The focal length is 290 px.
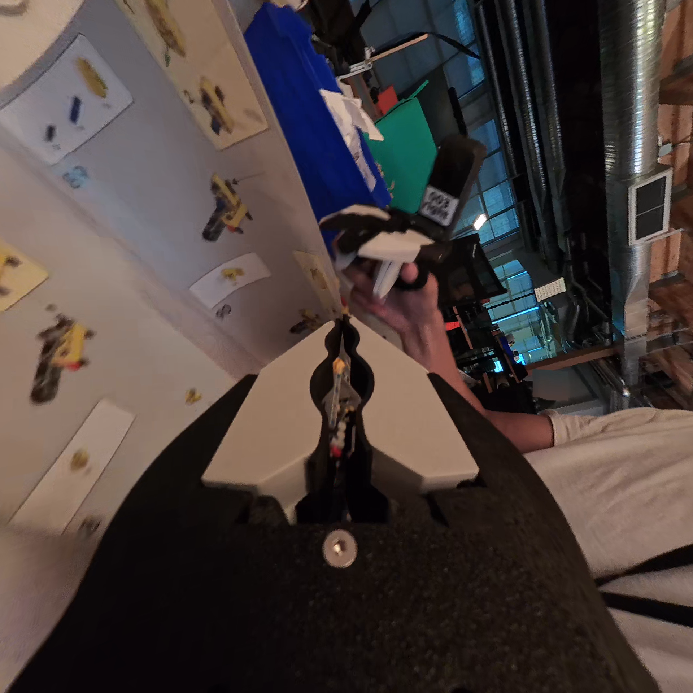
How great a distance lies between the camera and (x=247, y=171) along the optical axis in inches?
5.72

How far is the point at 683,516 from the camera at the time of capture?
0.317 meters

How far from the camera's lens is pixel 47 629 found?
89mm

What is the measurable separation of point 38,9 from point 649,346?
19.917 ft

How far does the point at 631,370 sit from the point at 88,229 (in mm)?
6041

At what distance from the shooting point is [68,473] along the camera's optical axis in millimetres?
116

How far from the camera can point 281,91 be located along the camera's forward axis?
0.333 metres

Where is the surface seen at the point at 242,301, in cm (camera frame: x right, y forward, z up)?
(-7.0, 19.4, 3.0)

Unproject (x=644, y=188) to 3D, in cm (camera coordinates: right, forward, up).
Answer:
(291.6, 284.5, 154.5)

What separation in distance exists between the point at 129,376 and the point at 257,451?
0.119 meters

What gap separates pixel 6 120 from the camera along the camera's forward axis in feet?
0.458

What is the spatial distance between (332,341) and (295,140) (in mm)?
360

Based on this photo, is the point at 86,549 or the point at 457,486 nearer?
the point at 457,486

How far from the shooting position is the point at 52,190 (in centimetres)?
14.9

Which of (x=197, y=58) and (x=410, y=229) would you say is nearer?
(x=197, y=58)

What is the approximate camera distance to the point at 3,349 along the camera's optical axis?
0.370 ft

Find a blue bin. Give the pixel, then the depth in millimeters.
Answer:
(311, 112), 342 millimeters

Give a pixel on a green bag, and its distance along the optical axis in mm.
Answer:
(405, 157), 1203 mm

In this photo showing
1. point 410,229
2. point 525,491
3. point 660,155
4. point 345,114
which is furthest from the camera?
point 660,155
